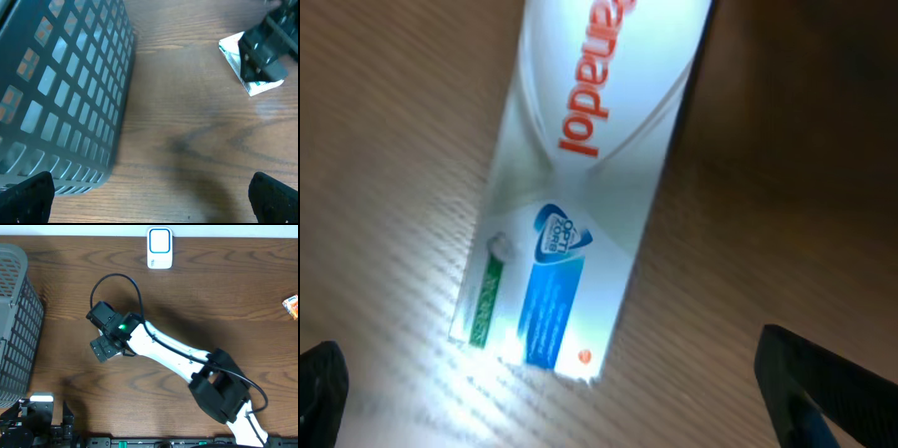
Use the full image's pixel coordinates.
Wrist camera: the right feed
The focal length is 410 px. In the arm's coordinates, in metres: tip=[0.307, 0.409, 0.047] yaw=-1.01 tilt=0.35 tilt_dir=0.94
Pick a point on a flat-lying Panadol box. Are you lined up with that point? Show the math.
Flat-lying Panadol box: at (581, 187)
Where the gripper would land: (554, 329)
Offset right in the image ≈ 0.008 m
Offset up in the image ≈ 0.042 m
Image right, in the arm's axes = (cos(yaw), sin(yaw)) = (cos(-1.01), sin(-1.01)) = (0.532, -0.847)
Image up, in the arm's axes = (-sin(yaw), cos(yaw)) = (0.847, 0.532)
Move = offset right × image right + offset up × image up = 0.008 × (0.532, -0.847) + 0.042 × (0.847, 0.532) = (0.040, 0.016) m
Goal = tip + move = (0.307, 0.409) + (0.040, 0.016) = (0.347, 0.425) m
Length of the move = √(0.040² + 0.016²) = 0.043 m
Lined up (within 0.02 m)? 0.043 ≥ 0.02, so no
